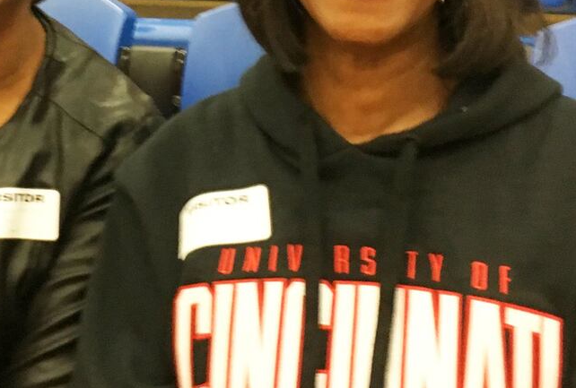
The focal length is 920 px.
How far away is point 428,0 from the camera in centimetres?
70

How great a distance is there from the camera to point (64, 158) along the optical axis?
0.81 m

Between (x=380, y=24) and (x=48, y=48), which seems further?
(x=48, y=48)

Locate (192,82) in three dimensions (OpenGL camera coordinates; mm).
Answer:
(-136, 157, -1294)

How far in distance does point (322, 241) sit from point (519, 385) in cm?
16

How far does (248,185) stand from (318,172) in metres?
0.05

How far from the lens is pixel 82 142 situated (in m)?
0.82

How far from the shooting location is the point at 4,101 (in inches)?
33.3

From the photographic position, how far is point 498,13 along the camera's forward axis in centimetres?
69

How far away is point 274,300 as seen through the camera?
68cm

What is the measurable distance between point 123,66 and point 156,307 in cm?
72

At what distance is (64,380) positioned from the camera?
772 mm

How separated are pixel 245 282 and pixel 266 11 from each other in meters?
0.22

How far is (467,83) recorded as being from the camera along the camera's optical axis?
719 mm

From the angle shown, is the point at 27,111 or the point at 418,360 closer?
the point at 418,360

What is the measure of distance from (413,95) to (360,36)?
77mm

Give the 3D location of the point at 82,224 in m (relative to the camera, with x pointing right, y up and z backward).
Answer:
(-0.18, -0.03, -0.81)

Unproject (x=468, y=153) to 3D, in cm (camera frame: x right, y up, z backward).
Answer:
(13, 3, -68)

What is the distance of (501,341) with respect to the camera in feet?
2.10

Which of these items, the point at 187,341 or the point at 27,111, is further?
the point at 27,111

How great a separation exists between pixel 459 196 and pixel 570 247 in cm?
8
